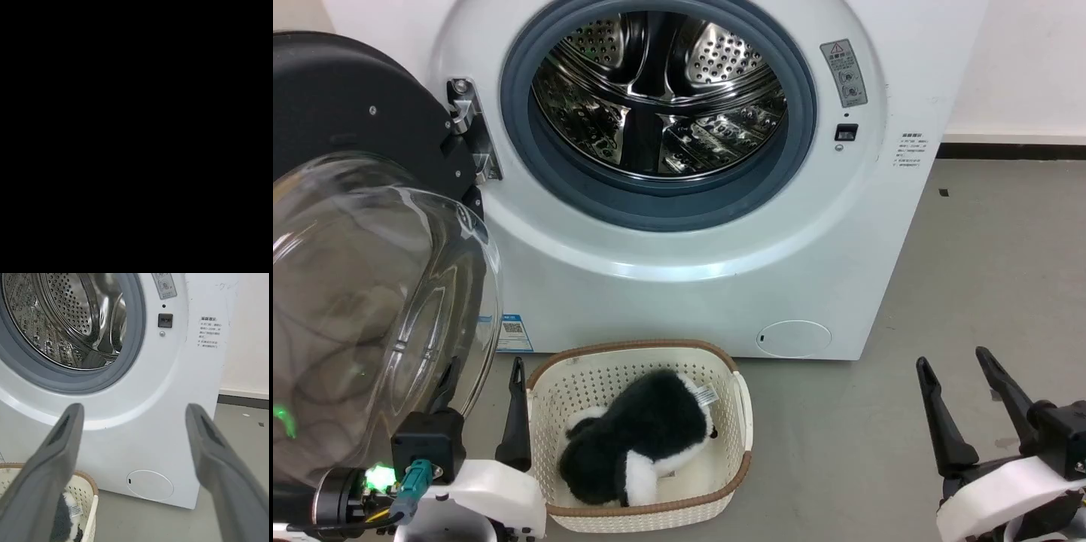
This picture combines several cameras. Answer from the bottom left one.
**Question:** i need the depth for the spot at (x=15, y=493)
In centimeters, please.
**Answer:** roughly 7.3 cm

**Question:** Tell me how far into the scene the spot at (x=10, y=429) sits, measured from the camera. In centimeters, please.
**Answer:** roughly 63.1 cm

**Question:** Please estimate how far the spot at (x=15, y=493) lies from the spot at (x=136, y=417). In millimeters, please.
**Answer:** roughly 436 mm

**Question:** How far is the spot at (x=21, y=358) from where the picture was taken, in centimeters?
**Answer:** roughly 54.2 cm

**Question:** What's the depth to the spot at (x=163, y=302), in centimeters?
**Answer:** roughly 38.8 cm

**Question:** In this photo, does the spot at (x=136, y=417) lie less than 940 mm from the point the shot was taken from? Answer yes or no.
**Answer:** yes

